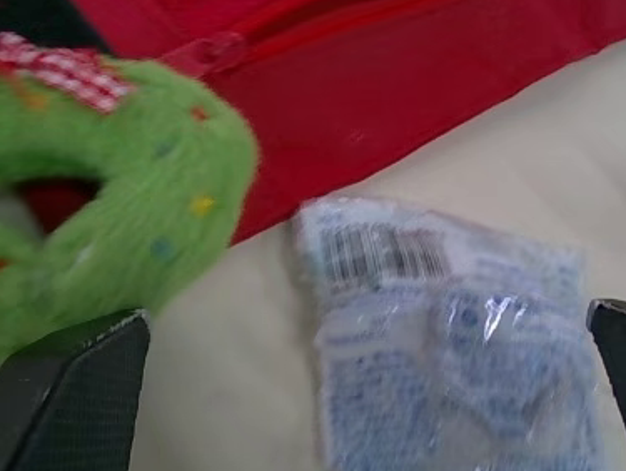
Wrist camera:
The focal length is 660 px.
(1) The point at (363,336) vs the point at (109,461): how much deeper into the scene is the first (mm)?
Solution: 47mm.
(2) The point at (591,57) vs the point at (95,137): how much deeper into the scene is the first (mm)?
Solution: 119mm.
(3) What's the spatial distance between the point at (109,461) and the point at (414,359) (mm)?
Solution: 65mm.
(4) Estimate, in the real 3D scene, the distance from the point at (363,336) to the point at (137,169). Use mm.
Solution: 53mm.
(5) Please give distance of the point at (95,137) from the point at (237,181). Use mm.
Solution: 25mm.
(6) Depth to the point at (414,359), please. Use mm.
Solution: 127mm.
